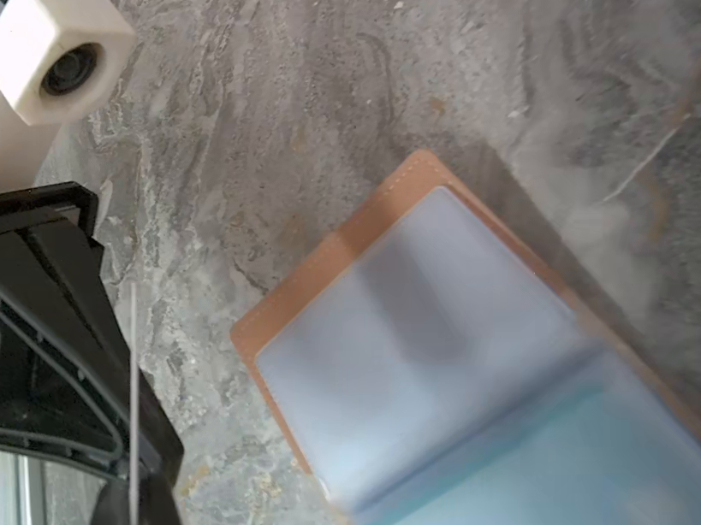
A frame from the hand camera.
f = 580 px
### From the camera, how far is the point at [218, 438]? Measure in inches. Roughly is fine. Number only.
10

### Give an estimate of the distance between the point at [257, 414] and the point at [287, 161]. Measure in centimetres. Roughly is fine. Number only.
11

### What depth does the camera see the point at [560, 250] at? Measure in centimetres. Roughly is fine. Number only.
22

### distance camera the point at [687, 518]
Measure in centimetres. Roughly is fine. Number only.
18

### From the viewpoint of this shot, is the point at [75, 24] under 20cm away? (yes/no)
Yes.

